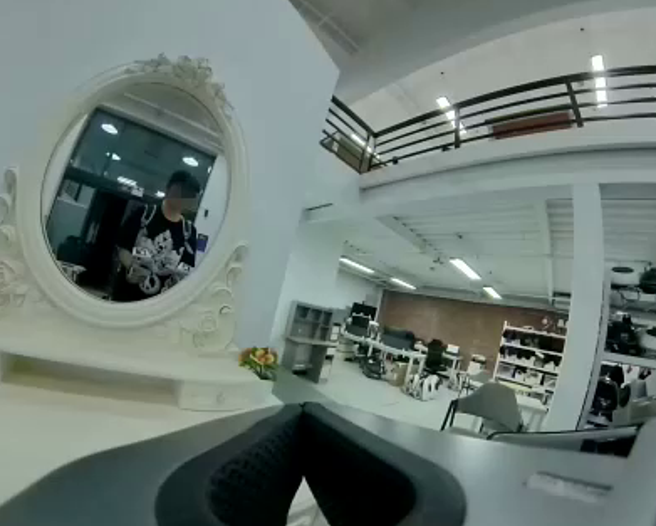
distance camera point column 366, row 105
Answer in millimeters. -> Approximately 4128 millimeters.
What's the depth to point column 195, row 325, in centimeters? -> It's roughly 56.3 centimeters from the lens.
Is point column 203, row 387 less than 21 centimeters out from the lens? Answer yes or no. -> no
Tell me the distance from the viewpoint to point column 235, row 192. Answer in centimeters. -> Estimated at 63.7 centimeters.
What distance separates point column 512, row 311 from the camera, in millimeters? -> It's about 5046 millimeters away.
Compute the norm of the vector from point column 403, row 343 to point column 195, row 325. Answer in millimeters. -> They're about 5114 millimeters apart.
